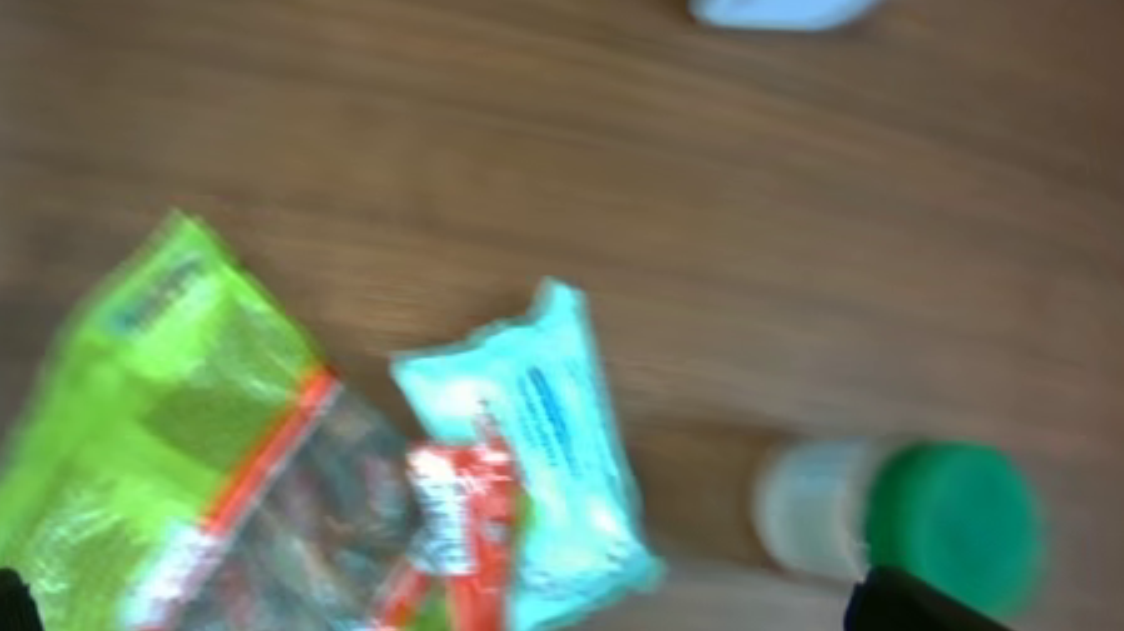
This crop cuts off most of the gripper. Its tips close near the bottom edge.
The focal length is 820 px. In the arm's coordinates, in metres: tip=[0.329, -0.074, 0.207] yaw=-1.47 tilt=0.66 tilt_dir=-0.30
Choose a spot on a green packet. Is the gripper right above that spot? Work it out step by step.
Green packet: pixel (199, 504)
Spot straight below the gripper: (285, 504)
Gap right in the picture ~ -0.028 m
Gap up in the picture ~ 0.001 m
Picture right, in the arm's axes = (cos(yaw), sin(yaw)) = (cos(-1.47), sin(-1.47)) = (0.101, -0.995)
Picture up, in the arm's axes = (-sin(yaw), cos(yaw)) = (0.995, 0.101)
Move = gap right * picture right + gap up * picture up = -0.028 * (0.101, -0.995) + 0.001 * (0.995, 0.101) = (-0.002, 0.028) m
New position = tip + move = (0.329, -0.074) + (-0.002, 0.028) = (0.327, -0.046) m
Distance to move = sqrt((-0.002)**2 + 0.028**2) = 0.028 m
Lined up (within 0.02 m)? 0.028 >= 0.02, so no
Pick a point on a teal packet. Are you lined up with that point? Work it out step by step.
Teal packet: pixel (521, 371)
Spot straight below the gripper: (285, 504)
Gap right in the picture ~ 0.087 m
Gap up in the picture ~ 0.047 m
Picture right, in the arm's axes = (cos(yaw), sin(yaw)) = (cos(-1.47), sin(-1.47)) = (0.101, -0.995)
Picture up, in the arm's axes = (-sin(yaw), cos(yaw)) = (0.995, 0.101)
Move = gap right * picture right + gap up * picture up = 0.087 * (0.101, -0.995) + 0.047 * (0.995, 0.101) = (0.056, -0.082) m
New position = tip + move = (0.329, -0.074) + (0.056, -0.082) = (0.385, -0.156) m
Distance to move = sqrt(0.056**2 + (-0.082)**2) = 0.099 m
Lined up (within 0.02 m)? 0.099 >= 0.02, so no
